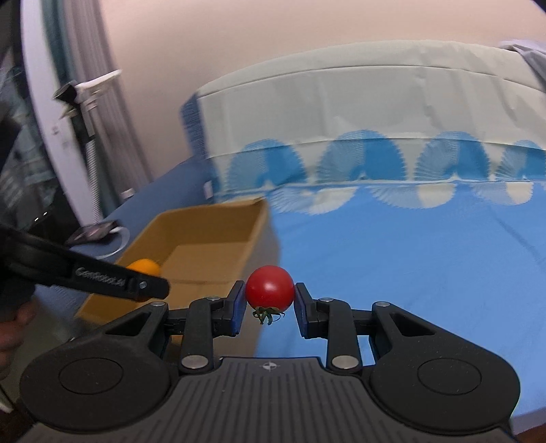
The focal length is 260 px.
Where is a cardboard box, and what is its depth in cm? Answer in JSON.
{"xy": [205, 248], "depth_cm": 60.0}
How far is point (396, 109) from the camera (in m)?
0.607
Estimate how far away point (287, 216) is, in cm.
69.0
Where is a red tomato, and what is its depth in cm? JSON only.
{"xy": [270, 286], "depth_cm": 13.0}
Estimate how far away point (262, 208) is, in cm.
49.1
